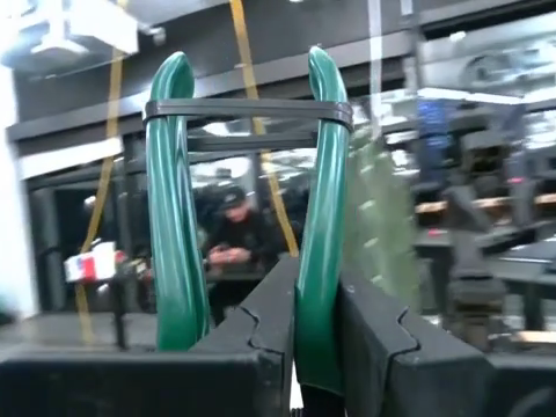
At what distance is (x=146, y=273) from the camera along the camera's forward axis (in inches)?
91.86

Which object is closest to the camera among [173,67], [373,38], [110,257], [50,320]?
[173,67]

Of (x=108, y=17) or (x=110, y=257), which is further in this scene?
(x=108, y=17)

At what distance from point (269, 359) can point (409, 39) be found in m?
3.411

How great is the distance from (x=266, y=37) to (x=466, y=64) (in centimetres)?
170.8

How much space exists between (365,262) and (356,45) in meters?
3.135

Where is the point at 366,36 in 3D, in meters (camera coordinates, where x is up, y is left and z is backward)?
(1.394, -0.718, -3.044)

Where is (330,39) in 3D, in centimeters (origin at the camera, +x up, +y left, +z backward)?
(140.4, -43.9, -312.9)

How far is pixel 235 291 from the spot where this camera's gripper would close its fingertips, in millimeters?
2512

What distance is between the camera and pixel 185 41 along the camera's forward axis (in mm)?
3494

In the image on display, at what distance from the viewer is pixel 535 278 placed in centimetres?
93.2

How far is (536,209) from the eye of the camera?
46.1 cm

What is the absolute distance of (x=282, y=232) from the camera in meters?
2.685

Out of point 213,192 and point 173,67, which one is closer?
point 173,67

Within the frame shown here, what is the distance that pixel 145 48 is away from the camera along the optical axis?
3619 mm

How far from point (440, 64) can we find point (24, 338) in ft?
14.961

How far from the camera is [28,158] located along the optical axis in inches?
167.07

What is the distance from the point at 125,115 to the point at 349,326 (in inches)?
160.98

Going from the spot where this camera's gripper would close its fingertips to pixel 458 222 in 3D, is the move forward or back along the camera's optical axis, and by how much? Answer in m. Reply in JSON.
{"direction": "forward", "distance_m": 0.391}

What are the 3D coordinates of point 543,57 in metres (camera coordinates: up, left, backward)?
(1.201, -2.113, -2.978)

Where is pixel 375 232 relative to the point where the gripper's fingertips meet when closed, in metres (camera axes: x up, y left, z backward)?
(0.000, -0.072, -0.203)

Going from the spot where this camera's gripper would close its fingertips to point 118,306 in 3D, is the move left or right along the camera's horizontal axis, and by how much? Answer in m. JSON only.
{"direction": "left", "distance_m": 1.218}

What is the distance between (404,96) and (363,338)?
3.459 m

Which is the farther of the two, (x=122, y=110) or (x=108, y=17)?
(x=122, y=110)

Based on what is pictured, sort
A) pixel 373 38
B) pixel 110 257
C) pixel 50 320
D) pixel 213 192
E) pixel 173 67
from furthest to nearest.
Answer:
pixel 50 320 → pixel 213 192 → pixel 373 38 → pixel 110 257 → pixel 173 67

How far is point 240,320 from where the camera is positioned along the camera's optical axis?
6.9 centimetres

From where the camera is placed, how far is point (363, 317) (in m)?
0.073
